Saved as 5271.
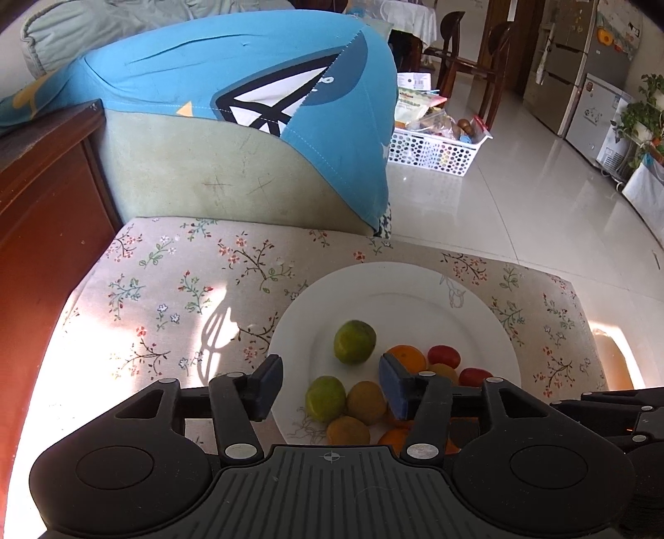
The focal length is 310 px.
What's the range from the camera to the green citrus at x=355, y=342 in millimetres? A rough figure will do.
approx. 219 mm
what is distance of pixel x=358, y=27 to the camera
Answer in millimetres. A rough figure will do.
approx. 181 mm
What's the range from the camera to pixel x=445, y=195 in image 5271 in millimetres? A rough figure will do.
approx. 1044 mm
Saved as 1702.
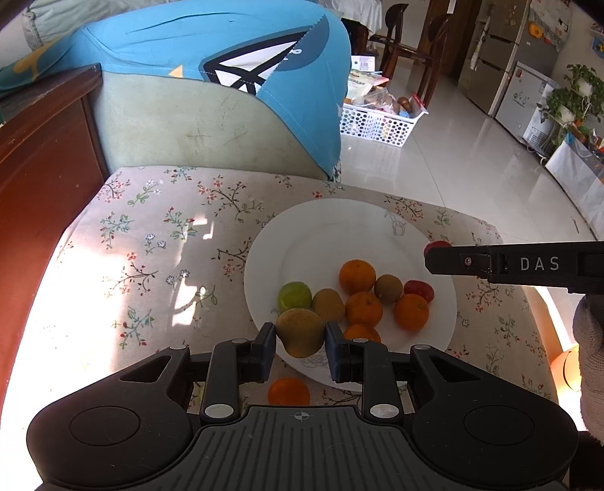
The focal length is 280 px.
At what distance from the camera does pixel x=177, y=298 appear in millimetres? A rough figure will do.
approx. 230 mm
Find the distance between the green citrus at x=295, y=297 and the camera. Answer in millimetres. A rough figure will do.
approx. 213 mm
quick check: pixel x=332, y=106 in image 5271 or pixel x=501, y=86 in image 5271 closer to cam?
pixel x=332, y=106 in image 5271
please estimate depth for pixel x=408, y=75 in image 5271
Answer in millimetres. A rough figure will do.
approx. 1083 mm
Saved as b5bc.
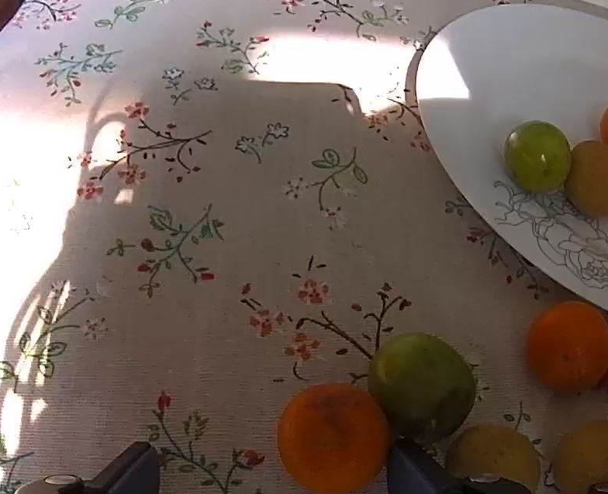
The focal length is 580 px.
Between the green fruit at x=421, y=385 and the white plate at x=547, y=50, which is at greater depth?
the white plate
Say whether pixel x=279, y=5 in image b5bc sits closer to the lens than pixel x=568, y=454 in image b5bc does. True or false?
false
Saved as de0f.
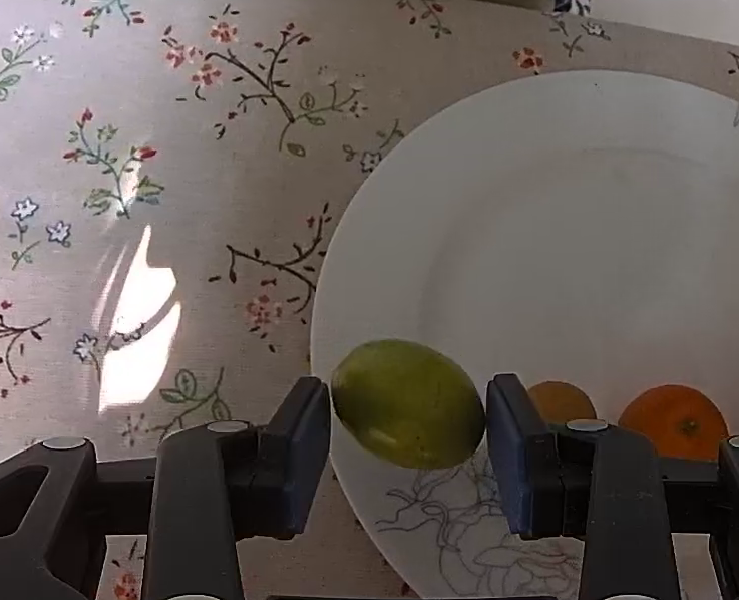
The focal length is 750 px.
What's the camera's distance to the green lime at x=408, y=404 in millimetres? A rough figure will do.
approx. 145 mm
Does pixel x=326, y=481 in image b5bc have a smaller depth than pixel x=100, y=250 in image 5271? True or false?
true
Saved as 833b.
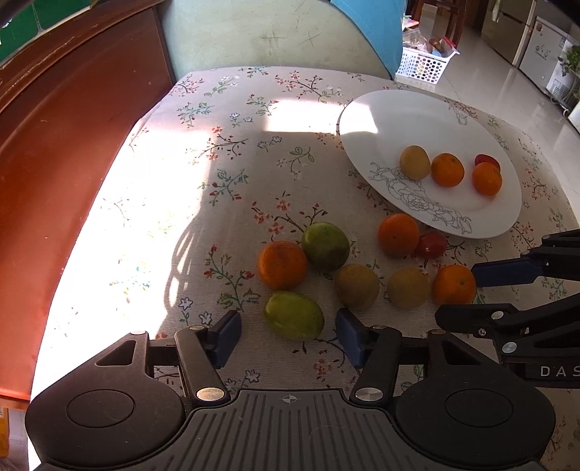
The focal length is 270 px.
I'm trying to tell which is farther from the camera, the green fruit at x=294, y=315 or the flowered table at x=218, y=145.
the flowered table
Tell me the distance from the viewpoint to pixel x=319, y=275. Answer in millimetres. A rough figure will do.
approx. 180 mm
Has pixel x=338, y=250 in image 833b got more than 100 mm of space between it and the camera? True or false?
true
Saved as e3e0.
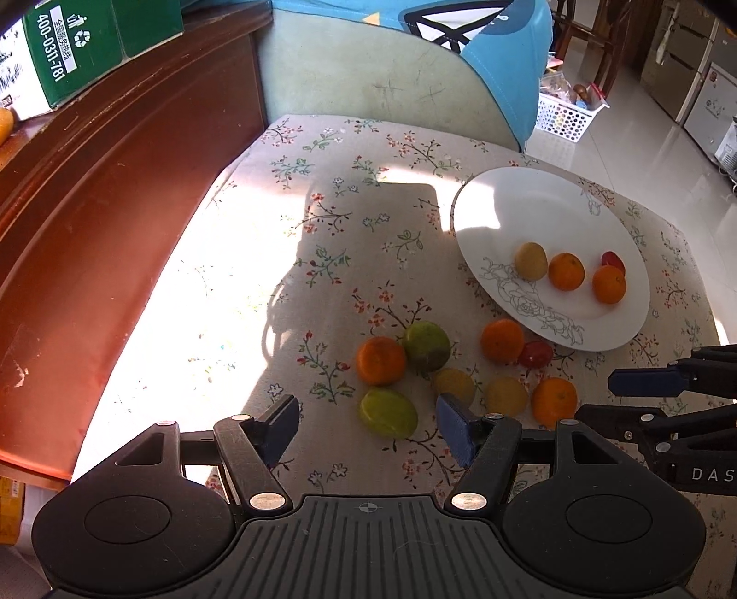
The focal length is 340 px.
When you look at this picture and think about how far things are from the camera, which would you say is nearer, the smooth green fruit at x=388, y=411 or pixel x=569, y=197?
the smooth green fruit at x=388, y=411
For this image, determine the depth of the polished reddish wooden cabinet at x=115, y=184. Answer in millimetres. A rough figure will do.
approx. 179 mm
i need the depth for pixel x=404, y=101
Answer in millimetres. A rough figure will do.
approx. 329 mm
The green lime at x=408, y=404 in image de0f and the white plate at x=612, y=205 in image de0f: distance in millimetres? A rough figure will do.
approx. 129 mm
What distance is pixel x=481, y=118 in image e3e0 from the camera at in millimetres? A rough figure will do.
approx. 322 mm
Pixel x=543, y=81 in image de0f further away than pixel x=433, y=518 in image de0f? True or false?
true
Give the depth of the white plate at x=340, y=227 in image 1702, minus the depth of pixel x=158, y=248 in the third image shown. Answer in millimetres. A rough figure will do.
88 mm
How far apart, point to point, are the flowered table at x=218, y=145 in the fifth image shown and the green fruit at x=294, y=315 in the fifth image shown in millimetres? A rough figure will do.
approx. 180 mm
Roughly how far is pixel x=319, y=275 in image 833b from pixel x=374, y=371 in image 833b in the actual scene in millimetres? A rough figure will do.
approx. 110 mm
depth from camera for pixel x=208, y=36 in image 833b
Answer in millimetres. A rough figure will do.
approx. 267 mm
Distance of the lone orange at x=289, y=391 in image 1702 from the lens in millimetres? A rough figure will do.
approx. 179 mm
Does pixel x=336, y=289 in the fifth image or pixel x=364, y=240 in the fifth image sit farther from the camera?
pixel x=364, y=240 in the fifth image
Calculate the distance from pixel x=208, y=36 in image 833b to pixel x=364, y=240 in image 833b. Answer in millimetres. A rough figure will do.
approx. 333 mm
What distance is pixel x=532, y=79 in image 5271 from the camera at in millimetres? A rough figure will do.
approx. 2242 mm
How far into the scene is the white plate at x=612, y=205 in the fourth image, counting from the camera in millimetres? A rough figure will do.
approx. 238 mm
